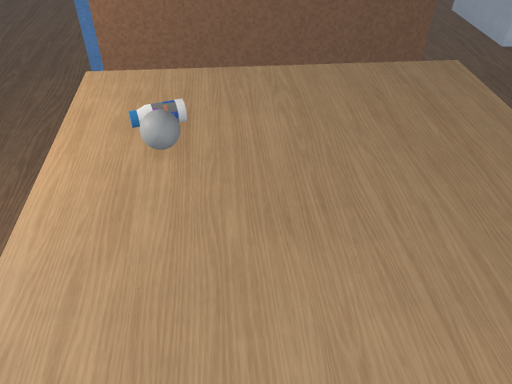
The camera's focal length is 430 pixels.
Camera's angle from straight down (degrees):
50
